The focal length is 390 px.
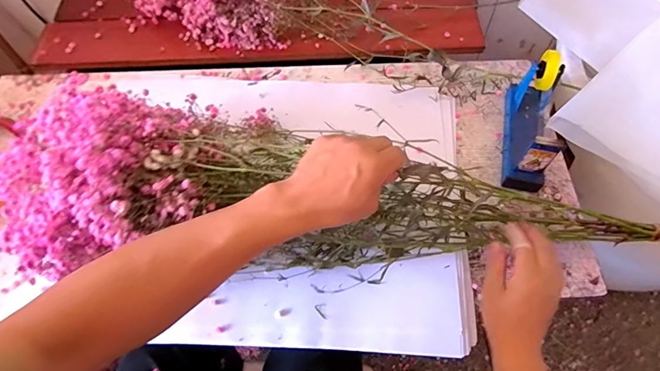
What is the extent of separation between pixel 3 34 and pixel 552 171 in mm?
1343

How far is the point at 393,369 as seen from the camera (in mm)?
1036

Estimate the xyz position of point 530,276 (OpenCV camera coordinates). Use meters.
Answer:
(0.218, 0.099, 0.395)

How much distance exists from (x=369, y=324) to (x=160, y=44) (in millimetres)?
703

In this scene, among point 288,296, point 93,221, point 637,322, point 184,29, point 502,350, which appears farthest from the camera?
point 637,322

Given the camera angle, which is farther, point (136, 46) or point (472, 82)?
point (136, 46)

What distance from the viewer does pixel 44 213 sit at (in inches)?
18.72

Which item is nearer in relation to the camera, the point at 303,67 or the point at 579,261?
the point at 579,261

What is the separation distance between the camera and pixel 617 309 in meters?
1.099

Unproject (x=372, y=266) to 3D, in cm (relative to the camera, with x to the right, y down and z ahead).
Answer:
(5.8, 11.0, 50.7)

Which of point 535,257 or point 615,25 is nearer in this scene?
point 535,257

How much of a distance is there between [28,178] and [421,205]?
18.48 inches

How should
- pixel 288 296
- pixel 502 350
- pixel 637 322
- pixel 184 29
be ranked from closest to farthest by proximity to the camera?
1. pixel 502 350
2. pixel 288 296
3. pixel 184 29
4. pixel 637 322

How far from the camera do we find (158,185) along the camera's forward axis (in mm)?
465

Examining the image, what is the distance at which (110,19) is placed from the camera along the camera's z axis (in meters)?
0.887

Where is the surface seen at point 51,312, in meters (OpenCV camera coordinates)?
(-0.209, 0.097, 0.304)

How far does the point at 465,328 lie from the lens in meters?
0.511

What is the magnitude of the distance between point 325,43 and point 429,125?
0.286m

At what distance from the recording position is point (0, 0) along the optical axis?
39.55 inches

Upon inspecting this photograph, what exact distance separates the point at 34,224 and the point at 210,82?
39.6cm

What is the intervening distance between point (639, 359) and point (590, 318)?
162 mm

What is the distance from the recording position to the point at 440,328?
1.684 ft

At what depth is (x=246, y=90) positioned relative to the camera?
742mm
